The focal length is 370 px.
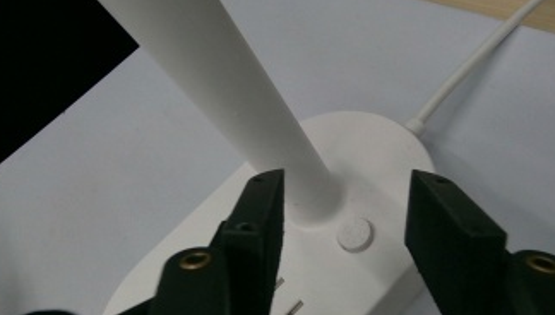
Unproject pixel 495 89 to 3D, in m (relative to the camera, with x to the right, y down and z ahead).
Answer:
(0.113, -0.035, 0.184)

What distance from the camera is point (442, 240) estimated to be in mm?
78

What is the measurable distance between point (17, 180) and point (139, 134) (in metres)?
0.138

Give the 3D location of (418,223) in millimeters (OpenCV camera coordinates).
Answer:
(36, 17, 92)

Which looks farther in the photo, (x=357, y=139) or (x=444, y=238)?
(x=357, y=139)

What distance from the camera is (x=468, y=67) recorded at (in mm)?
187

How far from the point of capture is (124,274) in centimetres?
22.9

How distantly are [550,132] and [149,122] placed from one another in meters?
0.272

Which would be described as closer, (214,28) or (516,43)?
(214,28)

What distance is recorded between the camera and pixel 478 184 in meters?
0.161

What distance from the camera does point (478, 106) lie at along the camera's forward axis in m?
0.183

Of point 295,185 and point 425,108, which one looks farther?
point 425,108

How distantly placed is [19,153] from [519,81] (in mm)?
425

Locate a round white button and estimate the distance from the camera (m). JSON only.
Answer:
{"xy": [355, 231], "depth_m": 0.141}

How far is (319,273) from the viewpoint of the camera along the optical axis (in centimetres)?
14.0

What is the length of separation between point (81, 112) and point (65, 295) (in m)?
0.192

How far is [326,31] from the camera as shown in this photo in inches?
10.70

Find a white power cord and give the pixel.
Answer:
[495, 38]

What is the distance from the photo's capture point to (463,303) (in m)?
0.069
